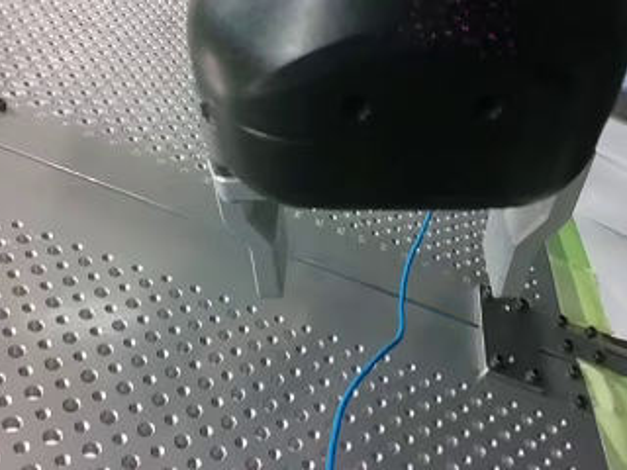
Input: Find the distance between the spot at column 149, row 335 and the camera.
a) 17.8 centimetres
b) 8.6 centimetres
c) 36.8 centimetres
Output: c
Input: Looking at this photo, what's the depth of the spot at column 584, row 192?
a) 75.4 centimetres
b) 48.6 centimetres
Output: a
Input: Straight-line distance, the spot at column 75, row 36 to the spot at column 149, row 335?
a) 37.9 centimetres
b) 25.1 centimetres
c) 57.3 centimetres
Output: a
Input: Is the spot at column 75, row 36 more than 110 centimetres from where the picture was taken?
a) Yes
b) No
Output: b
